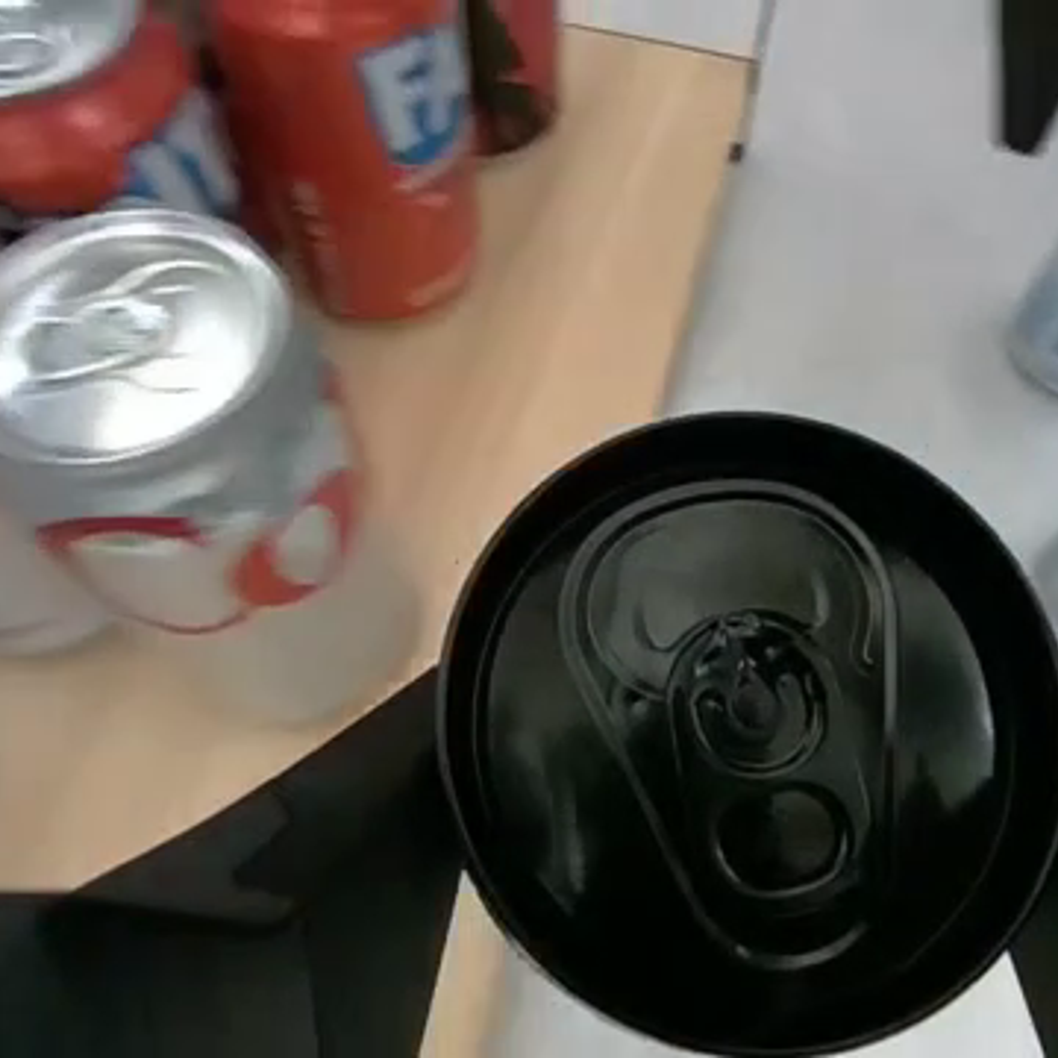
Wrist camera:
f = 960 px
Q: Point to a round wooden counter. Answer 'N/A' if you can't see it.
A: N/A
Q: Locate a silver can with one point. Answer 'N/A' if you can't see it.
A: [145, 442]
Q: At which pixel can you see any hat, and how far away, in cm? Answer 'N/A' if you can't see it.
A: N/A
